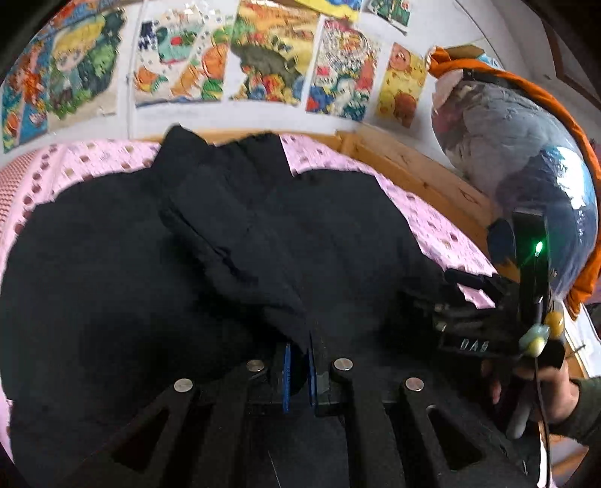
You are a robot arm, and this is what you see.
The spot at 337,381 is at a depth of 7.3 centimeters.
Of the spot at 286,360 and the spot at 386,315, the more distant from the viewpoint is the spot at 386,315.
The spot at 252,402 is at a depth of 6.4 centimeters.
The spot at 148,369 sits 10.8 centimeters from the camera.
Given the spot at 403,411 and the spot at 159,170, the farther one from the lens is the spot at 159,170.
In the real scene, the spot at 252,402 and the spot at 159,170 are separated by 31.7 centimeters, point to point.
